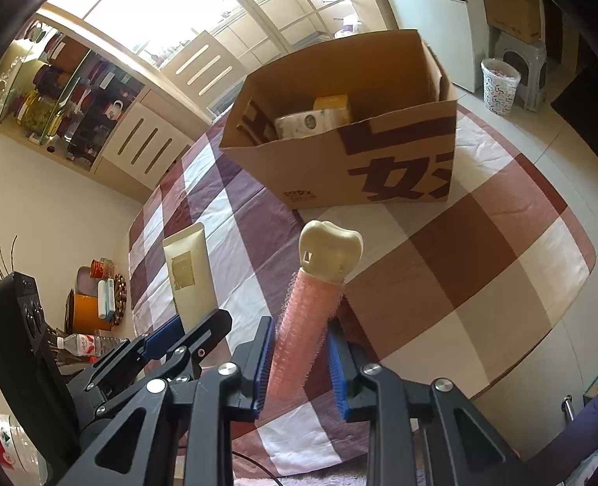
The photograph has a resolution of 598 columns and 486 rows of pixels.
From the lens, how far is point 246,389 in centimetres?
6.9

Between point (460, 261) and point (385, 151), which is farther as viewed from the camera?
point (460, 261)

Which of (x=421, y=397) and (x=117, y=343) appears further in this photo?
(x=117, y=343)

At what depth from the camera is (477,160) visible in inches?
9.68

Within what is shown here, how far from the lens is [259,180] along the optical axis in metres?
0.28

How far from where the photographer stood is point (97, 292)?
0.65m

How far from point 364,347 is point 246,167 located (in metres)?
0.25

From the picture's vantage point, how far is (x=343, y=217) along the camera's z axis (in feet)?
1.04

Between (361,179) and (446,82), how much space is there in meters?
0.14

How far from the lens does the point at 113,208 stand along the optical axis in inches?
41.83

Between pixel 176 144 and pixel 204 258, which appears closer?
pixel 204 258

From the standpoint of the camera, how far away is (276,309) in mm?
322

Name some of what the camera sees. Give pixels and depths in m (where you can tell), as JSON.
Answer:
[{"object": "white pack", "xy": [303, 122], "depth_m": 0.264}, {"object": "pink hair roller", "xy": [303, 329], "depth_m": 0.108}, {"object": "tube", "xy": [188, 275], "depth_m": 0.154}, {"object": "orange tin", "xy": [85, 314]}, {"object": "yellow packet", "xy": [331, 103], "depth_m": 0.277}, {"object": "cream clip", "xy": [329, 248], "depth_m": 0.100}]

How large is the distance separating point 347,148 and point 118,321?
763 millimetres

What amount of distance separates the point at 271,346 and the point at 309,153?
166 millimetres

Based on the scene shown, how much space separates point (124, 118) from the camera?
85.9 cm

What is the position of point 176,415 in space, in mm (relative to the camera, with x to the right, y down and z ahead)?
(-43, 59, 59)

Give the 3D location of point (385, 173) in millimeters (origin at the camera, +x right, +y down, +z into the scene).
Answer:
(86, -70, 221)
